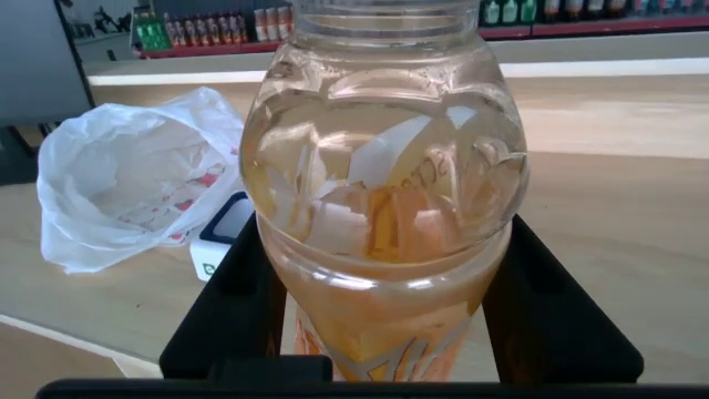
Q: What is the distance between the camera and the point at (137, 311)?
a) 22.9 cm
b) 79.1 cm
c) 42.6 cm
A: c
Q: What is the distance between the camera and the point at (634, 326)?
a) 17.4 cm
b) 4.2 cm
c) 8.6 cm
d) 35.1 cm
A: d
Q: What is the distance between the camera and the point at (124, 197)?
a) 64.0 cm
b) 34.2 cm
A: a
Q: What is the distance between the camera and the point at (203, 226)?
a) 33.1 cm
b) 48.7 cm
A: b
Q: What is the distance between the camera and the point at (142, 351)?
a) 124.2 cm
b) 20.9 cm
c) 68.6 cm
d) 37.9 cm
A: d
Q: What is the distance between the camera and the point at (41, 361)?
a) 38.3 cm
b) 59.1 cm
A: a
